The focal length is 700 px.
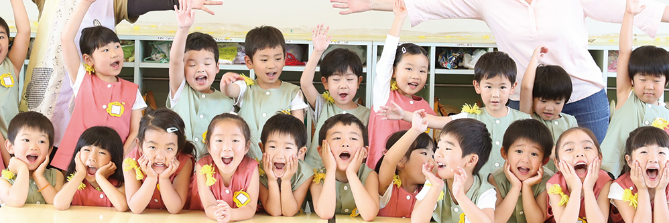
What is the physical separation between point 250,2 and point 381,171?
6.24 feet

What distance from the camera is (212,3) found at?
3304 mm

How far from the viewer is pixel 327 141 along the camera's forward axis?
2.81 meters

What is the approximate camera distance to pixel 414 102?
325 centimetres

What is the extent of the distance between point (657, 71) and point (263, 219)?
1908mm

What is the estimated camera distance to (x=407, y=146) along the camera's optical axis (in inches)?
111

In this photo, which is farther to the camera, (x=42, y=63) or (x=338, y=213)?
(x=42, y=63)

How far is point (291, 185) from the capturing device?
2781 mm

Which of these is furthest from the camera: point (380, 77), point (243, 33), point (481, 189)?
point (243, 33)

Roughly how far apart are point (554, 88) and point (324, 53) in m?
1.43

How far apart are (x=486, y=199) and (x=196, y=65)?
1466mm

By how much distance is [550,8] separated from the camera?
3.27m

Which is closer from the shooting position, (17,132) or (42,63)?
(17,132)

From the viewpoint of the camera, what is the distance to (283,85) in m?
3.33

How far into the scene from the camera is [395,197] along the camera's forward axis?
113 inches

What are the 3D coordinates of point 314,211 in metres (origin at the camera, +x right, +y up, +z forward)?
(-0.08, -0.40, 2.82)

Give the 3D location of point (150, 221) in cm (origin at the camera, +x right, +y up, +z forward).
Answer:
(-68, -41, 258)

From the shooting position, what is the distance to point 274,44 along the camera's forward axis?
3291 millimetres

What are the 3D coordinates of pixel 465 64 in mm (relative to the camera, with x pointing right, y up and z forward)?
(771, 277, 4107)

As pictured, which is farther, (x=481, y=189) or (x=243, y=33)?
(x=243, y=33)

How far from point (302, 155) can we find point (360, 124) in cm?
26

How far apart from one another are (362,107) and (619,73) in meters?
1.22

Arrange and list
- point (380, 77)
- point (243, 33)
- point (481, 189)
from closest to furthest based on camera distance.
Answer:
point (481, 189) < point (380, 77) < point (243, 33)
